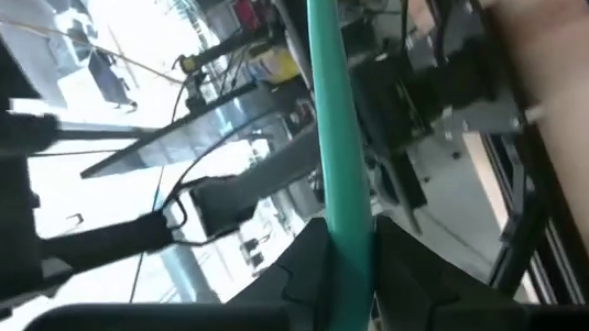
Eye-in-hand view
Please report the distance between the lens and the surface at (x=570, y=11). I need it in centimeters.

Approximately 22.6 centimeters.

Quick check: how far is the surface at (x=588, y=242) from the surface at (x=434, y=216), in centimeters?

Estimated: 355.8 centimeters.

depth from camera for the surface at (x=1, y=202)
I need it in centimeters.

25.0 centimeters.

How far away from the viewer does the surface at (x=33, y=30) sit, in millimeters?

Approximately 3377 millimeters.

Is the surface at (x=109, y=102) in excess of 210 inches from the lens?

no

